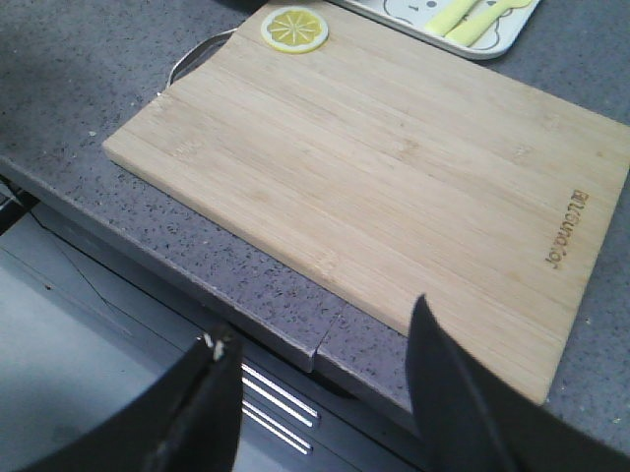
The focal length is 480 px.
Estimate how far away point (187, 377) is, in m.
0.087
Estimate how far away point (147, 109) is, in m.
0.367
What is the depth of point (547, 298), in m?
0.300
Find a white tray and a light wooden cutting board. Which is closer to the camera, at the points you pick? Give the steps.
White tray: pixel (499, 39), depth ≈ 44.7 cm
Light wooden cutting board: pixel (399, 171), depth ≈ 34.7 cm
Compare the depths: 34.7 < 44.7
Answer: light wooden cutting board
